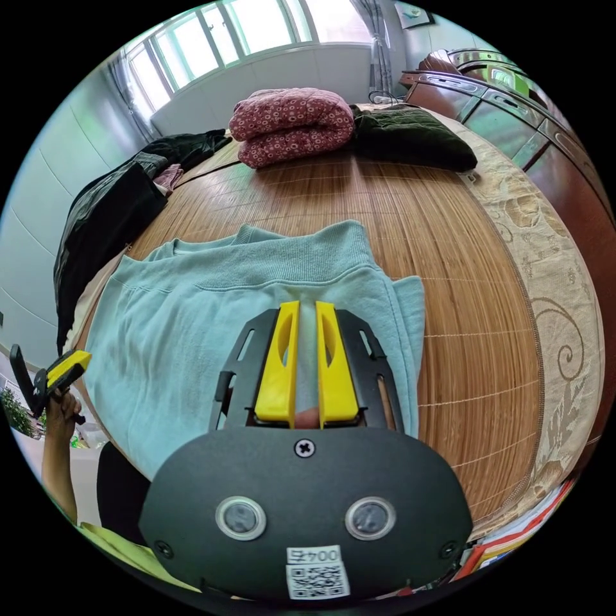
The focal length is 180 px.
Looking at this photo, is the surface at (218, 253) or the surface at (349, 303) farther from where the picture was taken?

The surface at (218, 253) is the more distant one.

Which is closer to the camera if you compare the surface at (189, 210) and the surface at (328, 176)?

It's the surface at (328, 176).

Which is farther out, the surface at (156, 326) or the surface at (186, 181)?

I'd go with the surface at (186, 181).

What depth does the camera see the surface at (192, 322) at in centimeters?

Approximately 19.7 centimeters.

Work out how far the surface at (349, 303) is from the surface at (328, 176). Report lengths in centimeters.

Roughly 33.5 centimeters.

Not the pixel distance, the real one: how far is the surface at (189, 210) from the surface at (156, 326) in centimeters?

The distance is about 38.4 centimeters.

